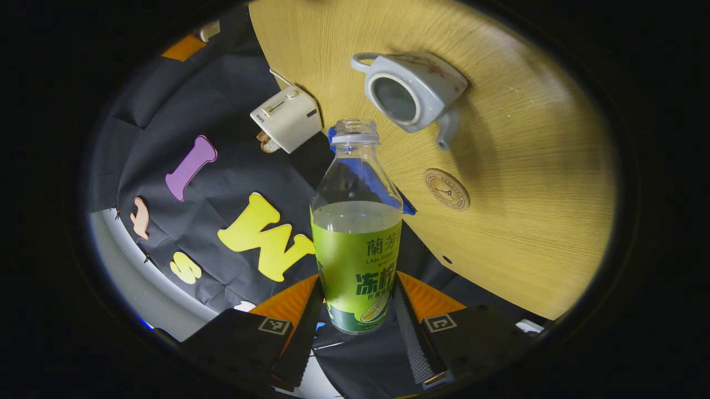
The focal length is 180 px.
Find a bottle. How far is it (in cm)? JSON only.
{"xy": [356, 204], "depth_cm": 9.2}
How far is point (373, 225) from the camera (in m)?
0.091
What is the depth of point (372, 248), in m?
0.093
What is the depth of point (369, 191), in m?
0.095
